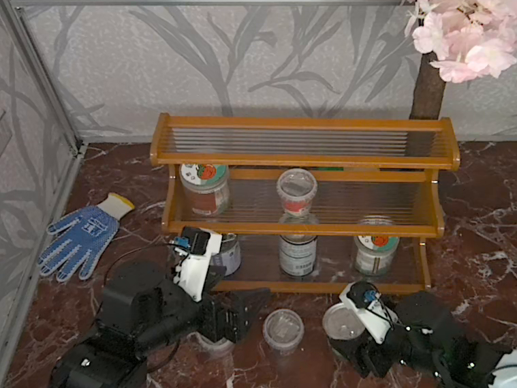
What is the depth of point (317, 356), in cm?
89.6
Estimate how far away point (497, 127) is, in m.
1.262
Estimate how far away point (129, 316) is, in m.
0.551
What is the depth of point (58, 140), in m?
1.224
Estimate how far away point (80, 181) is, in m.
1.160
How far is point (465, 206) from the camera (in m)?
1.110
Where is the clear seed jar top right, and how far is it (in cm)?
(284, 329), 86.5 cm
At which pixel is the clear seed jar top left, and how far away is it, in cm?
(199, 351), 89.8 cm
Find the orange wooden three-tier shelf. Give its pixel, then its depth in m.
(297, 204), 0.873 m
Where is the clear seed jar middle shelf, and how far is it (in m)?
(296, 187), 0.868 m
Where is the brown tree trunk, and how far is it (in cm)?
(428, 95), 90.3 cm
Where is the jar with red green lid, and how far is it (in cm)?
(206, 185), 84.3 cm
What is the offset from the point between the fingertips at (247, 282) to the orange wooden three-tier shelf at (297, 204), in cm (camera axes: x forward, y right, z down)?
12.8, 7.6, -11.0
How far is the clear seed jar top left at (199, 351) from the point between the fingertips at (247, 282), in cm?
23.9
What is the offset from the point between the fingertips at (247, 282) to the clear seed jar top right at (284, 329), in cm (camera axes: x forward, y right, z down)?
12.0, 5.3, 10.5
